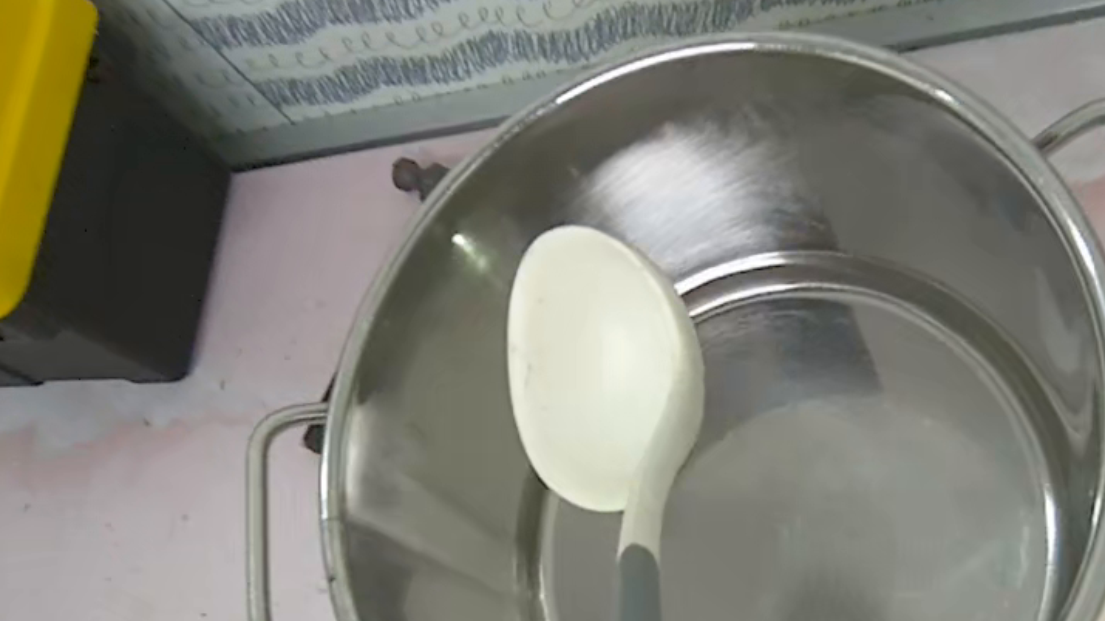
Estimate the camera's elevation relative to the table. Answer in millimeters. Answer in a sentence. It's 465 mm up.
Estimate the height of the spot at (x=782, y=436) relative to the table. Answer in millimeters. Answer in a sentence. Its height is 0 mm.
